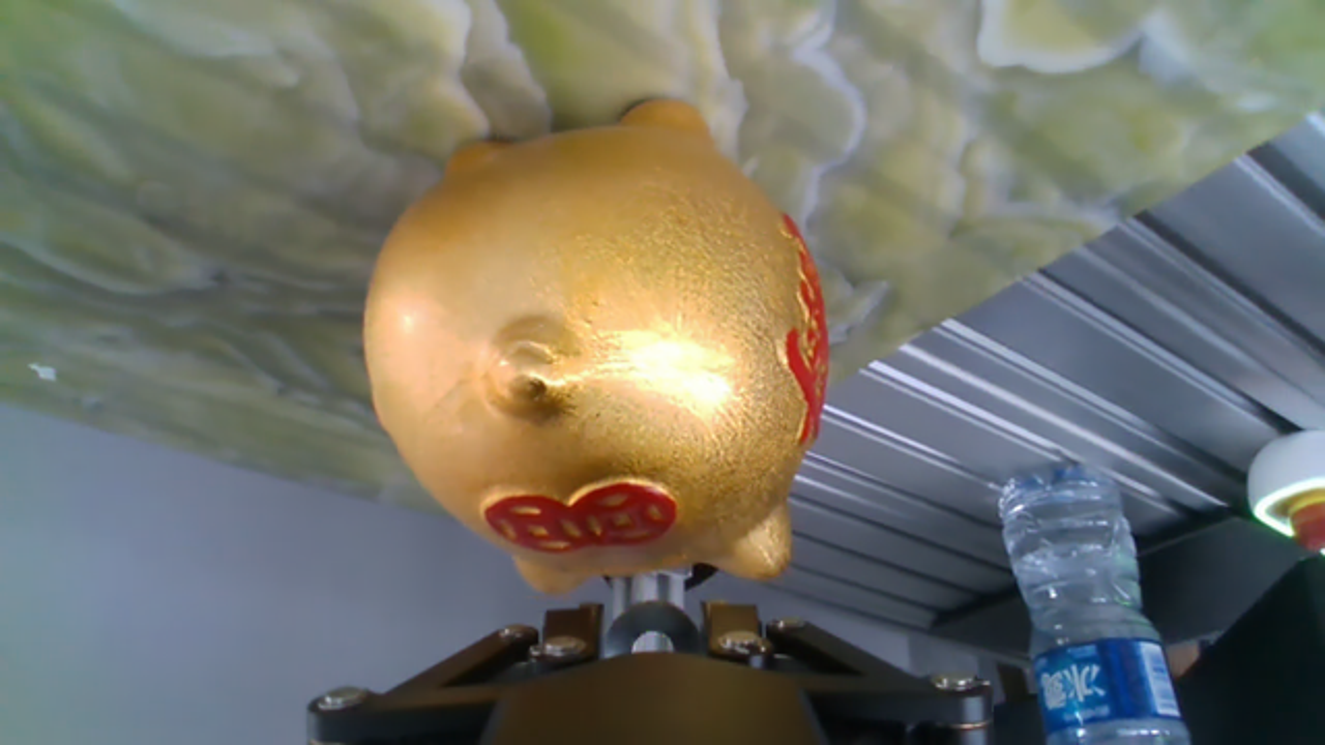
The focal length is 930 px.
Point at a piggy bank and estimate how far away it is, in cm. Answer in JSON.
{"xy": [595, 334], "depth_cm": 21.4}
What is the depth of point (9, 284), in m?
0.359
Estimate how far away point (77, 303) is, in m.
0.369
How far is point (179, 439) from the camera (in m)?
0.465
